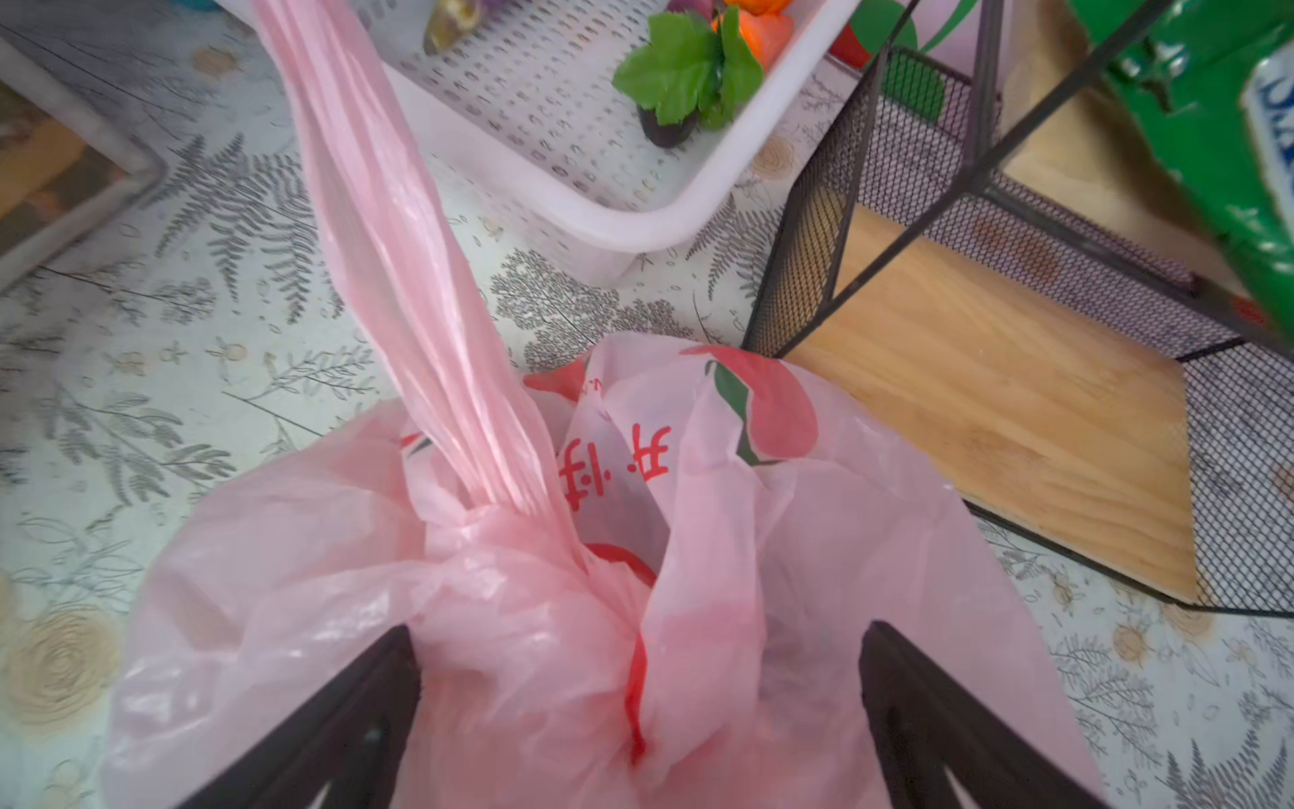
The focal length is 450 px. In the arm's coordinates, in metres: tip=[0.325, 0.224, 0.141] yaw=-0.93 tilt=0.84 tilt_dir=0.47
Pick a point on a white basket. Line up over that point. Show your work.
White basket: pixel (514, 105)
Spot straight below the gripper: (634, 652)
Gap right in the image ≈ -0.055 m
Gap up in the image ≈ 0.269 m
Image right, in the arm's axes = (cos(yaw), sin(yaw)) = (cos(-0.93), sin(-0.93)) = (0.598, -0.802)
Image up, in the arm's axes = (-sin(yaw), cos(yaw)) = (0.802, 0.598)
Move = gap right * image right + gap up * image up = -0.055 * (0.598, -0.802) + 0.269 * (0.802, 0.598) = (0.183, 0.205) m
New position = tip + move = (0.325, 0.224) + (0.183, 0.205) = (0.508, 0.429) m
Length of the move = sqrt(0.183^2 + 0.205^2) = 0.275 m
Lined up before moving (within 0.02 m)? 0.275 >= 0.02, so no
